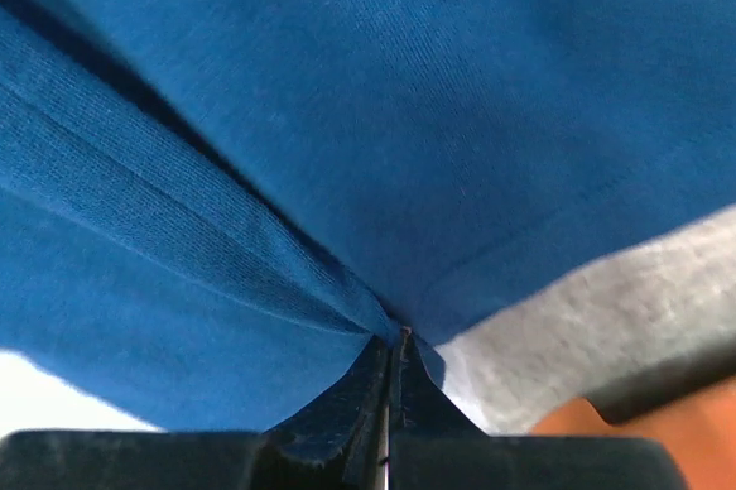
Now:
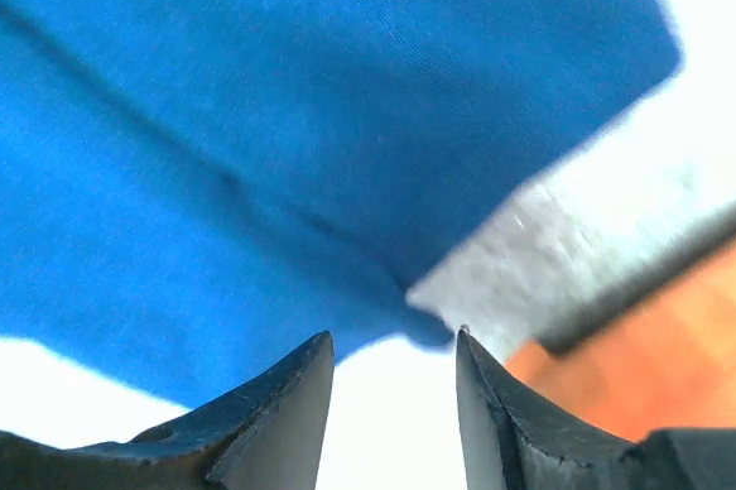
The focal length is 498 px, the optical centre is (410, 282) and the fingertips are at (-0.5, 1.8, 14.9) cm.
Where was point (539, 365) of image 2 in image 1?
[586, 424]
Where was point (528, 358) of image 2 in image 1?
[573, 414]
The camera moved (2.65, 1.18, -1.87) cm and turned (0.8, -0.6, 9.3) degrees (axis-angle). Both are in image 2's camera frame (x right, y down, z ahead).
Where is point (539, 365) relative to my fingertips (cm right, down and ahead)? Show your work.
Match in image 1: (586, 424)
Lens distortion: small
Without the rotation = (586, 424) rotated by (-0.8, 0.6, -9.3) degrees = (614, 401)
Disparity in x = 614 - 539 = 75 px
Pixels from centre = 614 - 410 = 204 px
Depth = (focal length * move right - pixels from centre * move ahead) / disparity = (498 * 2.65 - 204 * (-1.87)) / 75 = (1319.7 - (-381.48)) / 75 = 1701.18 / 75 = 22.7 cm
Right of the camera = (x - centre x) * depth / focal length = (539 - 410) * 22.7 / 498 = 5.9 cm
Down from the camera = (y - centre y) * depth / focal length = (365 - 282) * 22.7 / 498 = 3.8 cm
From the fingertips = (right, down, depth) - fingertips = (5.9, 3.8, 22.7) - (-0.5, 1.8, 14.9) = (6.4, 2.0, 7.8) cm
Between the fingers? no
